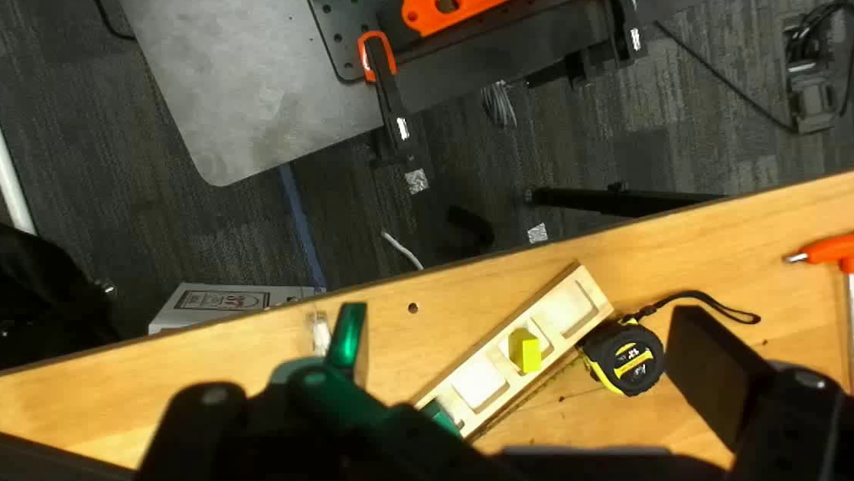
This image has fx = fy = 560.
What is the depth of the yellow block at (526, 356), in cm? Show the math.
True size ≈ 3.8 cm
Opposite edges: (518, 328), (531, 372)
Apparent size = √((531 - 518)² + (372 - 328)²) = 46 px
Depth = focal length × true size / apparent size = 560 × 3.8 / 46 = 46.3 cm
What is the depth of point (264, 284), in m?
1.30
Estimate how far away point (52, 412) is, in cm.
43.4
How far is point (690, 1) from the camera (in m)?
0.54
